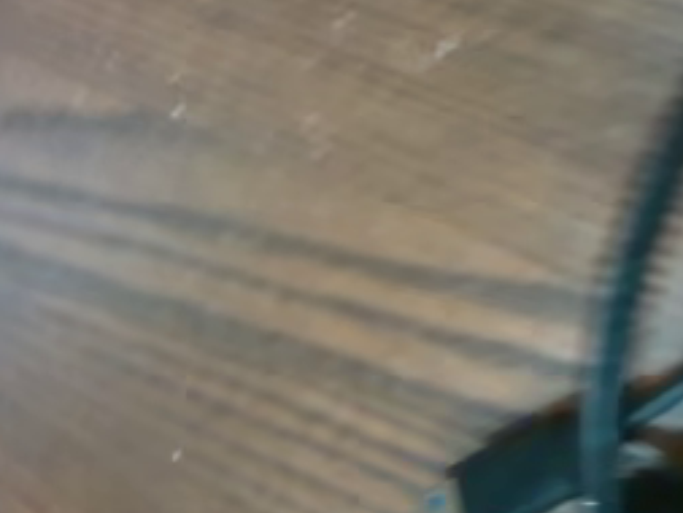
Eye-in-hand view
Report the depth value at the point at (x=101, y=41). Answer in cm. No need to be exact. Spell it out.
twenty centimetres
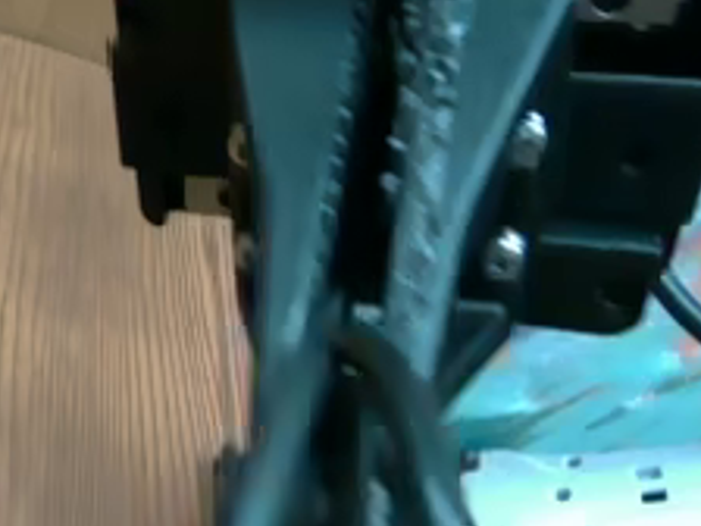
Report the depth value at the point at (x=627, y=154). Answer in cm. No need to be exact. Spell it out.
nineteen centimetres
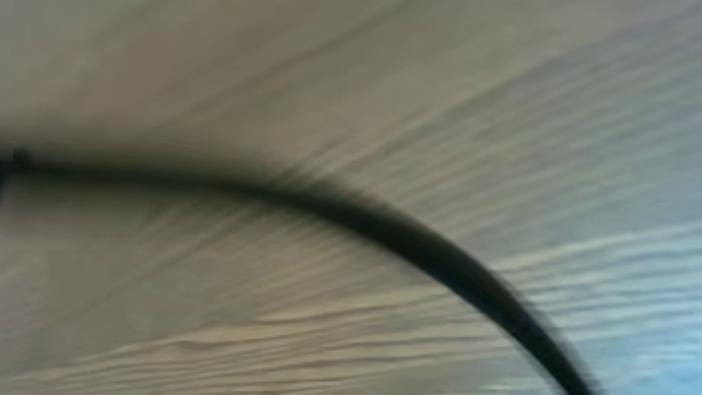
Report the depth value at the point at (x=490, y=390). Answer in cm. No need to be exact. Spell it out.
thirty-two centimetres
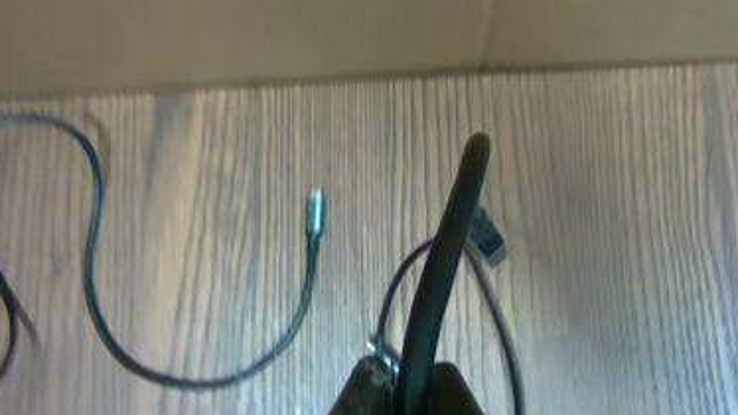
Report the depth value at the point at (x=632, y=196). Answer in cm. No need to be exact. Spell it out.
forty centimetres
